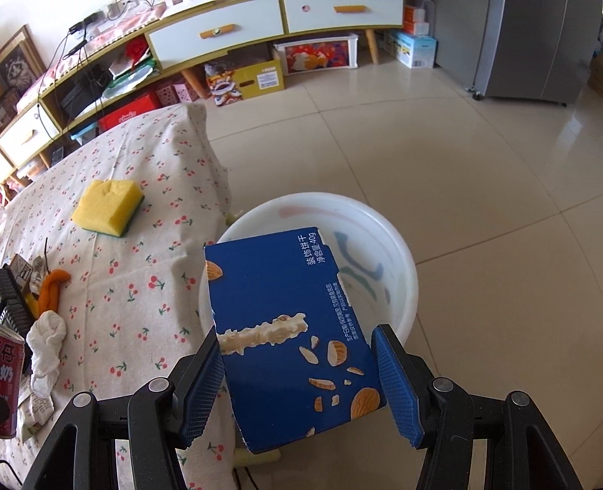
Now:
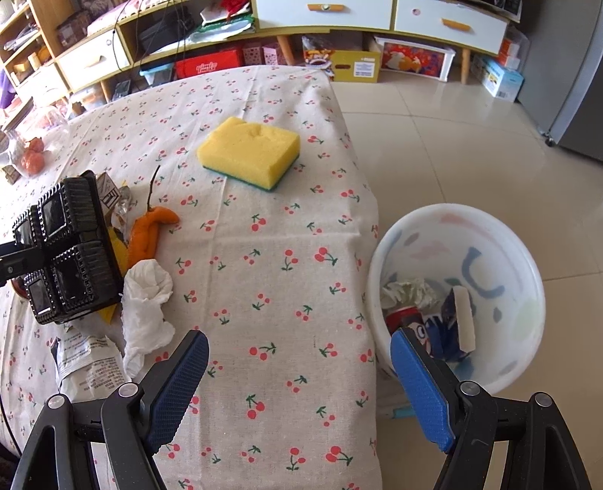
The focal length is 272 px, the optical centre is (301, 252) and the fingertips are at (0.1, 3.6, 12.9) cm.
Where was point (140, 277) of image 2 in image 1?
[42, 325]
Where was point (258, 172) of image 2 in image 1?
[105, 225]
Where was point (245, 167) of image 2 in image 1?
[98, 223]
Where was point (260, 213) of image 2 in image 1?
[115, 257]
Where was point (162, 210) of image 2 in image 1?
[57, 272]
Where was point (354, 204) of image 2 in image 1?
[186, 228]
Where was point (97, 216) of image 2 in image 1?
[15, 288]
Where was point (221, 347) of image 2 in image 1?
[94, 369]
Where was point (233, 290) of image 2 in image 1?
[99, 324]
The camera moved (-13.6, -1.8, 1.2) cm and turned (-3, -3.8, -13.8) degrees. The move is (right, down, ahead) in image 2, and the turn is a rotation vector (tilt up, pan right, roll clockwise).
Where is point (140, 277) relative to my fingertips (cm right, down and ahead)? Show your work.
In image 1: (42, 325)
Lens distortion: too large to triangulate
Depth by eye ≈ 18.2 cm
Right of the camera ≈ -12.3 cm
Down from the camera ≈ 1.9 cm
From the fingertips = (right, down, depth) − fingertips = (-12.3, 1.9, 18.2) − (0.1, 3.6, 12.9) = (-12.4, -1.7, 5.3) cm
Would the fingertips close on that exact spot? no
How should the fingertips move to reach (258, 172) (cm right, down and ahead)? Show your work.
In image 1: (105, 225)
Lens distortion: too large to triangulate
Depth by eye ≈ 22.3 cm
Right of the camera ≈ -3.7 cm
Down from the camera ≈ -6.7 cm
From the fingertips = (right, down, depth) − fingertips = (-3.7, -6.7, 22.3) − (0.1, 3.6, 12.9) = (-3.8, -10.3, 9.4) cm
Would the fingertips close on that exact spot? no
